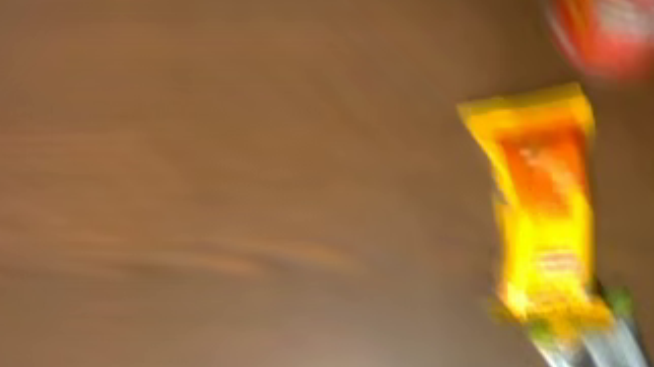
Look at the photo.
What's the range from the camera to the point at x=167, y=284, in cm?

38.8 cm.

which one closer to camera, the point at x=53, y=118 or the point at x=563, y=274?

The point at x=563, y=274.

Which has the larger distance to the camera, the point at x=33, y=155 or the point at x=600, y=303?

The point at x=33, y=155.

